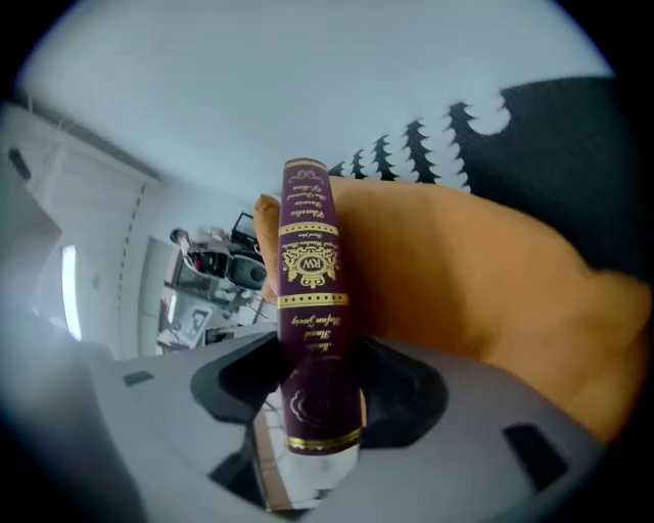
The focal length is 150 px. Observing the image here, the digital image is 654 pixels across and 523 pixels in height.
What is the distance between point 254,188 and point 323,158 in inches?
26.10

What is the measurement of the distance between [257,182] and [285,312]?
0.843 meters

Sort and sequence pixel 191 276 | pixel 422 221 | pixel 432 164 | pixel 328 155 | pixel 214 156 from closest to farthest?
1. pixel 422 221
2. pixel 432 164
3. pixel 328 155
4. pixel 214 156
5. pixel 191 276

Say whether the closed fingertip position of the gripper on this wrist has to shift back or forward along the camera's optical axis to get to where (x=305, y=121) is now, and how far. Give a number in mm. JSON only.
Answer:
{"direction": "forward", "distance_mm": 133}

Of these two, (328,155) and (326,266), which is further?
(328,155)

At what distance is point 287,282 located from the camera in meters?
0.090

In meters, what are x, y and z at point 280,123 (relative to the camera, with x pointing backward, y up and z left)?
(-0.262, 0.308, 0.088)

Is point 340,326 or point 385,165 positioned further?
point 385,165

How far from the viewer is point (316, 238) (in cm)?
9.8

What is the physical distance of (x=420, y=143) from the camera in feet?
0.484

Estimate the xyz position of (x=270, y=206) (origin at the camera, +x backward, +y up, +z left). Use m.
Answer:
(-0.423, 0.166, 0.147)

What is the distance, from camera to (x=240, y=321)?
2.898 meters

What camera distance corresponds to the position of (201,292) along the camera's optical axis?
2.764 metres

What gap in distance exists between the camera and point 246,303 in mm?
2238

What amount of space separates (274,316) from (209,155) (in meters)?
2.285

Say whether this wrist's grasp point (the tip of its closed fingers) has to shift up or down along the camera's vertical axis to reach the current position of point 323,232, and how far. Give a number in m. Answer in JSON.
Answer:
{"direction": "up", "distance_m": 0.074}

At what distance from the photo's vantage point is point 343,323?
86mm

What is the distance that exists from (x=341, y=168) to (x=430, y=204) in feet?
0.901

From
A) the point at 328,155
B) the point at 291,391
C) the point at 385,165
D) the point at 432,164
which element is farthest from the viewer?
the point at 328,155

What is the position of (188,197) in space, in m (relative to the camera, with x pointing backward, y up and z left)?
(-1.946, 1.084, 2.157)

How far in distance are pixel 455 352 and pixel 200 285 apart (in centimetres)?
371.6

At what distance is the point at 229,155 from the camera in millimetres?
492

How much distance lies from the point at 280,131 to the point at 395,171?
0.281m

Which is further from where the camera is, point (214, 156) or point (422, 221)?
point (214, 156)

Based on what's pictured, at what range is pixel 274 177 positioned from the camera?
58.1 centimetres

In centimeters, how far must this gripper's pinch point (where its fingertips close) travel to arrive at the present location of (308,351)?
3.1

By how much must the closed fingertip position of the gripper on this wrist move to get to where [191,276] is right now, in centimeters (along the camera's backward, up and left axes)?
(-248.2, -19.5, 260.7)
